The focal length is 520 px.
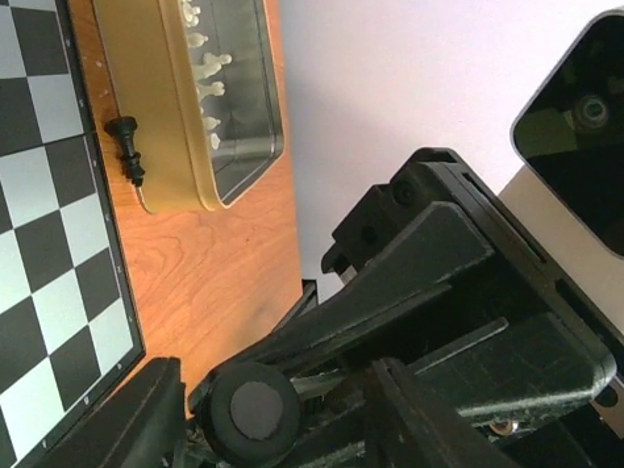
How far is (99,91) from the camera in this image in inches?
11.96

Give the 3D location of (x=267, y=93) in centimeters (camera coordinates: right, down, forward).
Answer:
(-4.2, -13.4, 48.5)

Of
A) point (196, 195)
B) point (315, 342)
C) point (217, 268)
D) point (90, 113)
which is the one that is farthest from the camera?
point (217, 268)

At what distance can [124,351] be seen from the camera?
0.29 m

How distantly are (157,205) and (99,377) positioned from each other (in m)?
0.13

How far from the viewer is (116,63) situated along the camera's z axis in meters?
0.31

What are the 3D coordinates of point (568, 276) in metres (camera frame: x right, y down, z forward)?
(0.069, 0.011, 0.145)

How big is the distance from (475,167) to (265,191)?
31.3 centimetres

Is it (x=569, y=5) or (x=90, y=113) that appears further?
(x=569, y=5)

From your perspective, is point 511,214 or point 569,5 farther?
point 569,5

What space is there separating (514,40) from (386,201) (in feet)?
2.10

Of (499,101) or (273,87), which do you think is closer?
(273,87)

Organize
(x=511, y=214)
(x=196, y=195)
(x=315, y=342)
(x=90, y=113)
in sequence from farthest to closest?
1. (x=196, y=195)
2. (x=90, y=113)
3. (x=511, y=214)
4. (x=315, y=342)

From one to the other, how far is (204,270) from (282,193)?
258mm

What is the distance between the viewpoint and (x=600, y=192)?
12.2 cm

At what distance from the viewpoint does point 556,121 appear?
4.89 inches

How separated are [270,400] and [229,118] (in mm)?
420

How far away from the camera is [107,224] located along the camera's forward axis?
0.932 feet

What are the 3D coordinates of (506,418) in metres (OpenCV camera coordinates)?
(0.041, 0.039, 0.115)

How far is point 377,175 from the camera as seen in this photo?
0.77m

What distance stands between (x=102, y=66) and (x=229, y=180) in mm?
138

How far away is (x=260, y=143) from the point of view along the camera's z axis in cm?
49.8

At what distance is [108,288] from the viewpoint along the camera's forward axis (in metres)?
0.28
